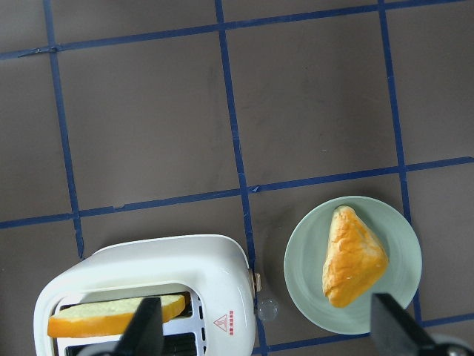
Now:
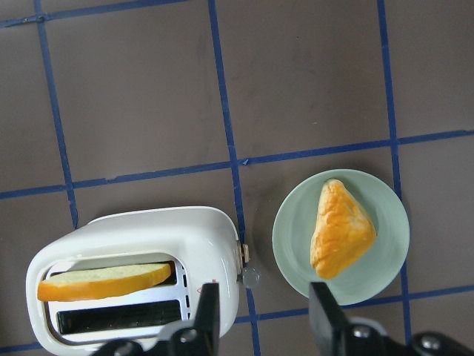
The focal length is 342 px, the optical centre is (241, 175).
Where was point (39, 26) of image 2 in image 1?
[51, 56]
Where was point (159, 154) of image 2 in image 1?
[169, 182]
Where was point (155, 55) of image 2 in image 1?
[166, 84]
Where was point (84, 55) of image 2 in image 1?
[96, 85]
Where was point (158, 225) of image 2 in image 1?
[171, 254]
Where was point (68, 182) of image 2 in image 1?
[75, 210]
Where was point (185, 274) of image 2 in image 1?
[201, 306]
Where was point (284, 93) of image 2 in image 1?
[293, 120]
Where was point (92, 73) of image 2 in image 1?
[103, 101]
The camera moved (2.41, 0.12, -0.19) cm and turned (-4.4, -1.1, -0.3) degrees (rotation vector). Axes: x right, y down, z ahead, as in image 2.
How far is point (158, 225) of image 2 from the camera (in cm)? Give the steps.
Match in image 1: (171, 254)
Lens distortion: small
With the camera's turn undone = (171, 254) rotated by (4.4, 1.1, 0.3) degrees = (178, 226)
Disparity in x = 178 − 158 = 20 px
Pixels from centre = 178 − 241 = -63 px
Depth = (focal length × move right − pixels from centre × move ahead) / disparity = (342 × 2.41 − (-63) × (-0.19)) / 20 = (824.22 − 11.97) / 20 = 812.25 / 20 = 40.6 cm
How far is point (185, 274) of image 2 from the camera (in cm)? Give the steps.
Match in image 1: (201, 306)
Lens distortion: small
With the camera's turn undone = (201, 306) rotated by (4.4, 1.1, 0.3) degrees = (208, 276)
Disparity in x = 208 − 185 = 23 px
Pixels from centre = 208 − 241 = -33 px
Depth = (focal length × move right − pixels from centre × move ahead) / disparity = (342 × 2.41 − (-33) × (-0.19)) / 23 = (824.22 − 6.27) / 23 = 817.95 / 23 = 35.6 cm
